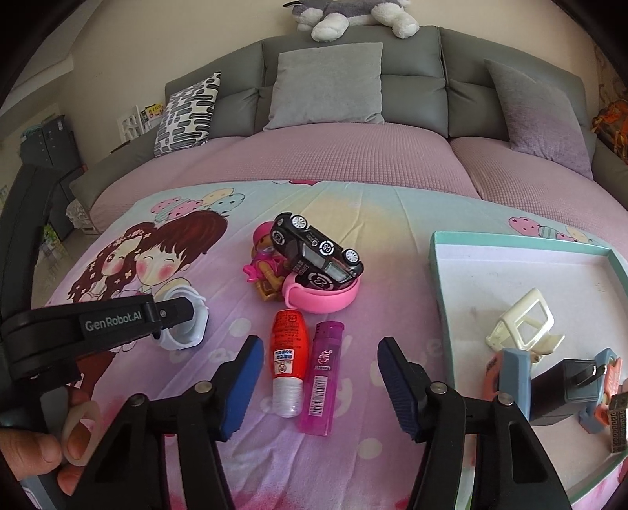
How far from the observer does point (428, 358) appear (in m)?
0.146

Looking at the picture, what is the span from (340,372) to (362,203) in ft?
0.679

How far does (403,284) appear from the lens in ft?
0.629

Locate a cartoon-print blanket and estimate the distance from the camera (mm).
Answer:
[353, 204], 283 mm

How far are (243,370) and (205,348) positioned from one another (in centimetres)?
11.2

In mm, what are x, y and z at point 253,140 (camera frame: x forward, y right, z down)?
(635, -198, -419)

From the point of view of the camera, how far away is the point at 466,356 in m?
0.137

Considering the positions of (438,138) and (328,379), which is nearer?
(328,379)

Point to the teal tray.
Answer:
(439, 274)

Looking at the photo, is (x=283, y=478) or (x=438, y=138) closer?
(x=283, y=478)

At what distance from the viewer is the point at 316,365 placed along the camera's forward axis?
0.148m

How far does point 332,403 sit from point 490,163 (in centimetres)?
58.7

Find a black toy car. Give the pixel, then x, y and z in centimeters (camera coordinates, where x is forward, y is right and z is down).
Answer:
(318, 251), at (16.0, 0.0, -1.7)

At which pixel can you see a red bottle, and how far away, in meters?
[286,353], 0.150 meters

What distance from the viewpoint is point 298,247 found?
160 millimetres

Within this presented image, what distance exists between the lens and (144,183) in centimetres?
65.6

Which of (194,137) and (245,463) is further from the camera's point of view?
(194,137)

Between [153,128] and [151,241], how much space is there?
56.26 inches

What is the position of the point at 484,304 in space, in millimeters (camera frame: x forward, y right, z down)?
(160, 133, 22)

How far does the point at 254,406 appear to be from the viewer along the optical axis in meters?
0.140

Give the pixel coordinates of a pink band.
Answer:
[325, 298]

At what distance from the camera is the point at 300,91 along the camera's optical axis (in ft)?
2.030
